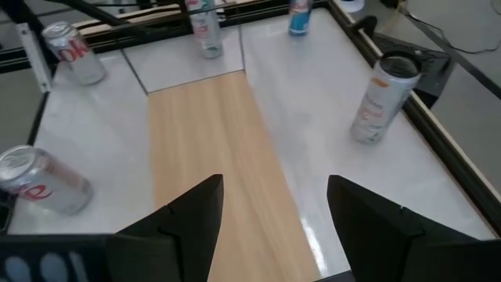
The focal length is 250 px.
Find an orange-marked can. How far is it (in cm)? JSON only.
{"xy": [380, 98], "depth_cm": 37.5}
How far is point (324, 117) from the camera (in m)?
0.505
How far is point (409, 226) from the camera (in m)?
0.063
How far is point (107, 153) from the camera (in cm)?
48.3
